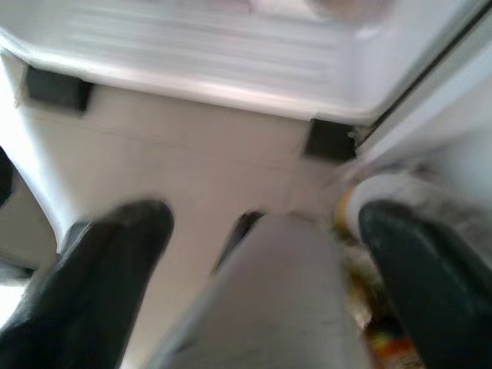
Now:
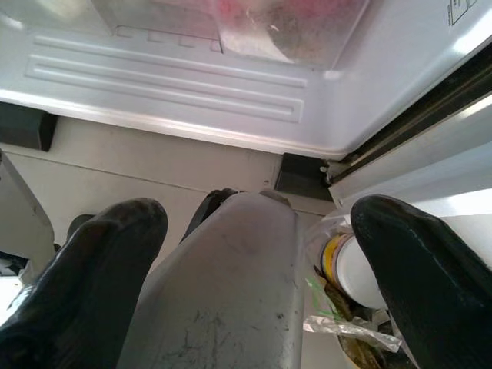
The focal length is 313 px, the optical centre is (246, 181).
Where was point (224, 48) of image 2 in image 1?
[253, 9]
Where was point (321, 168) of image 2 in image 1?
[349, 134]
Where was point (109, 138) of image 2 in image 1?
[140, 105]
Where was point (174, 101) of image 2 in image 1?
[206, 63]
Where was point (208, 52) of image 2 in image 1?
[240, 15]
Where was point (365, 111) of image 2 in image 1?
[399, 63]
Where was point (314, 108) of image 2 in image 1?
[344, 69]
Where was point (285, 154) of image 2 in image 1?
[314, 120]
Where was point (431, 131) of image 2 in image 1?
[477, 53]
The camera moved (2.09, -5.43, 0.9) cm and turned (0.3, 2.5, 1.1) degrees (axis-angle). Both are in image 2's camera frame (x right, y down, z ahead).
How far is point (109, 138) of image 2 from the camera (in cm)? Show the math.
Match in image 1: (140, 105)
Lens distortion: small
With the camera's turn undone = (140, 105) rotated by (-0.3, -2.5, -1.1) degrees = (123, 108)
Disparity in y = 108 - 138 = -30 px
Pixels from centre = 108 - 181 = -73 px
Depth = (focal length · move down - pixels from centre · move ahead) / disparity = (313 · (-5.43) - (-73) · 0.9) / (-30) = (-1699.59 - (-65.7)) / (-30) = -1633.89 / (-30) = 54.5 cm
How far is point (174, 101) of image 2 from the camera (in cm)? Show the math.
Match in image 1: (206, 63)
Lens distortion: small
With the camera's turn undone = (206, 63) rotated by (-0.3, -2.5, -1.1) degrees = (190, 65)
Disparity in y = 65 - 101 = -36 px
Pixels from centre = 65 - 181 = -116 px
Depth = (focal length · move down - pixels from centre · move ahead) / disparity = (313 · (-5.43) - (-116) · 0.9) / (-36) = (-1699.59 - (-104.4)) / (-36) = -1595.19 / (-36) = 44.3 cm
